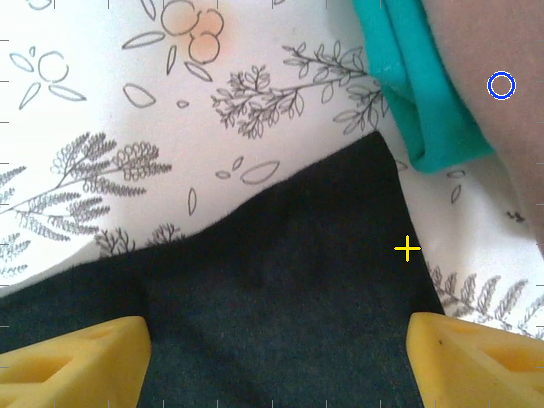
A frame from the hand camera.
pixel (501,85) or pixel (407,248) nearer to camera pixel (501,85)
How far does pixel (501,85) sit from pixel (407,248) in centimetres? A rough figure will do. 5 centimetres
